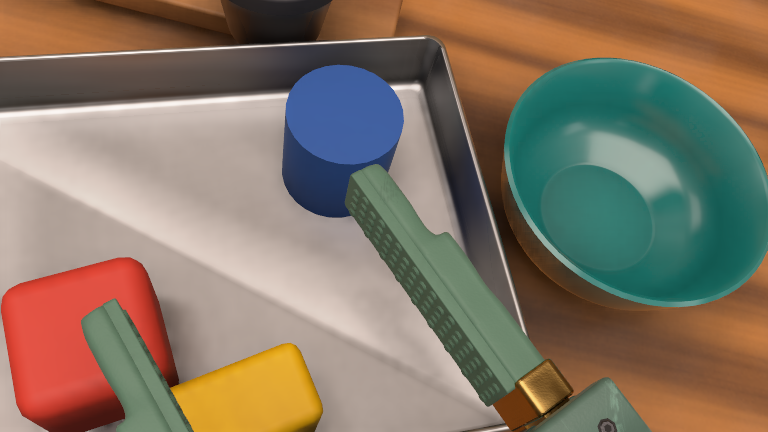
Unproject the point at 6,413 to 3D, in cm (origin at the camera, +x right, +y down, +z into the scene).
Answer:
(-13.9, 7.3, 25.6)

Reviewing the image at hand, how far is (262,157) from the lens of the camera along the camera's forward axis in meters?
0.320

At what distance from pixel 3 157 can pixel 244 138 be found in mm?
103

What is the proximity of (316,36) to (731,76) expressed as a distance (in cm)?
24.1

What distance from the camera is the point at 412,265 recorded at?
0.194m

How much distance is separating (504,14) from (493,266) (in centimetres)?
17.0

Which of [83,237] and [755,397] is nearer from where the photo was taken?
[83,237]

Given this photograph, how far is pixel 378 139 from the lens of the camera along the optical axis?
0.277 m

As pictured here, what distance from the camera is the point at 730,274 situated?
286 millimetres

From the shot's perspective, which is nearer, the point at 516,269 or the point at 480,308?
the point at 480,308

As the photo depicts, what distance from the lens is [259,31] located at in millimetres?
303

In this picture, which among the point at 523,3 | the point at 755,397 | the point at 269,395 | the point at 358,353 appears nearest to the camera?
the point at 269,395

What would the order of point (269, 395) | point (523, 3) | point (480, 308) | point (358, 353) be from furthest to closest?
point (523, 3) > point (358, 353) > point (269, 395) > point (480, 308)

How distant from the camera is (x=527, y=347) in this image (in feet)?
0.606

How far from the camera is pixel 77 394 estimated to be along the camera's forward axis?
8.63 inches

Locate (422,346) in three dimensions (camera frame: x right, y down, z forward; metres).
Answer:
(0.016, 0.055, 0.293)

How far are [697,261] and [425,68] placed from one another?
15.5 centimetres

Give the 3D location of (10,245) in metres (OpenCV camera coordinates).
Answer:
(-0.152, 0.012, 0.283)

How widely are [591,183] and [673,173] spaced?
4.0 cm

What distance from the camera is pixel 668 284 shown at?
1.017ft

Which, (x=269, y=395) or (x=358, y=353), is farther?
(x=358, y=353)

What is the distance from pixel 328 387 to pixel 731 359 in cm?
18.6

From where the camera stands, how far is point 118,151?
0.309m
